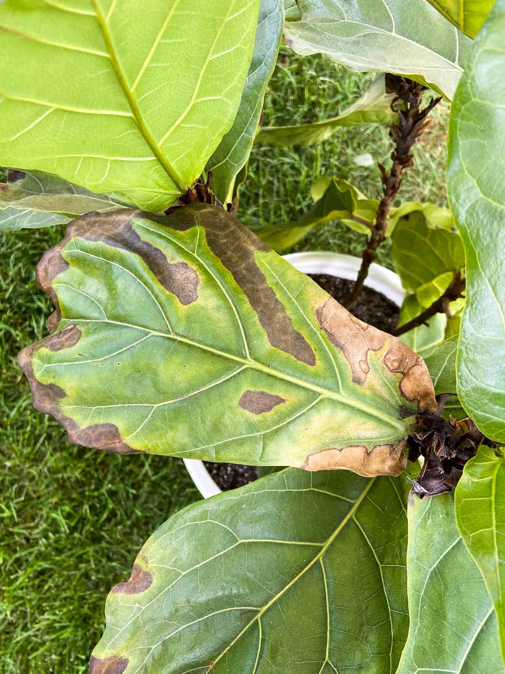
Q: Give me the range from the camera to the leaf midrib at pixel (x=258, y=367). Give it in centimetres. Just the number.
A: 51.8
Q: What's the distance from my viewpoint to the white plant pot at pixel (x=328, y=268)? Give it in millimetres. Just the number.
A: 905
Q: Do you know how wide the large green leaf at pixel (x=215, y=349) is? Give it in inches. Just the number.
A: 5.8
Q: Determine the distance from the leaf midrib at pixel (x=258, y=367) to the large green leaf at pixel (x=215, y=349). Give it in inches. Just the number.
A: 1.2
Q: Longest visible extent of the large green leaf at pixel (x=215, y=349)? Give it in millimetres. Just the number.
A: 260
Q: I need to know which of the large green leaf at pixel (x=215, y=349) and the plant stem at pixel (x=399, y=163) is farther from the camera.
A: plant stem
